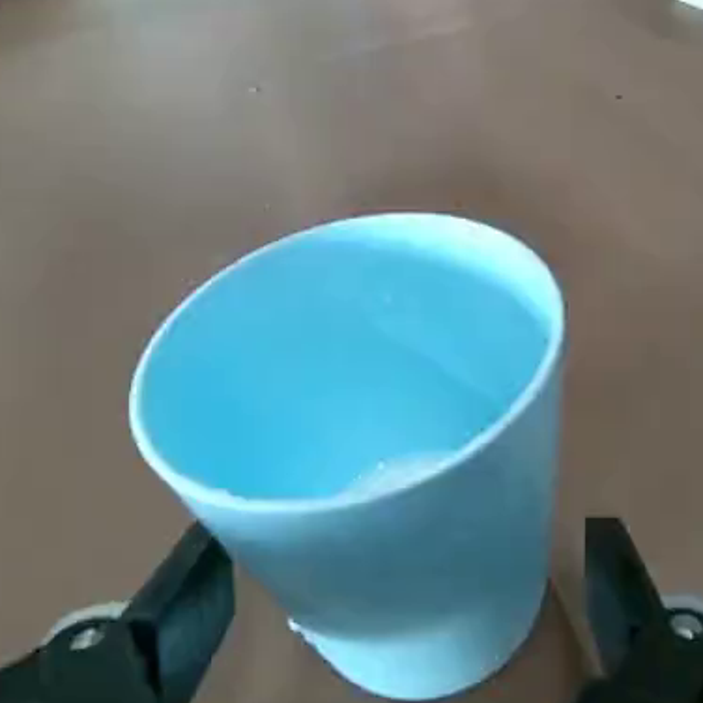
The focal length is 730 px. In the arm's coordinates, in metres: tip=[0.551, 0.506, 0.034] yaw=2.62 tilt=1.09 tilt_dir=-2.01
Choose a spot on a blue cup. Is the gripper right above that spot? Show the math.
Blue cup: at (451, 561)
Going straight down, the gripper lands at: (436, 608)
Gap right in the image ≈ 0.013 m
Gap up in the image ≈ -0.026 m (measured in the arm's xy plane; from this camera angle, the point appears above the landing spot)
Image right, in the arm's axes = (cos(yaw), sin(yaw)) = (cos(2.62), sin(2.62)) = (-0.867, 0.498)
Image up, in the arm's axes = (-sin(yaw), cos(yaw)) = (-0.498, -0.867)
Move = gap right * image right + gap up * image up = 0.013 * (-0.867, 0.498) + (-0.026) * (-0.498, -0.867) = (0.002, 0.029) m
New position = tip + move = (0.551, 0.506) + (0.002, 0.029) = (0.553, 0.535) m
Distance to move = sqrt(0.002^2 + 0.029^2) = 0.029 m
Lined up (within 0.02 m)? 0.029 >= 0.02, so no
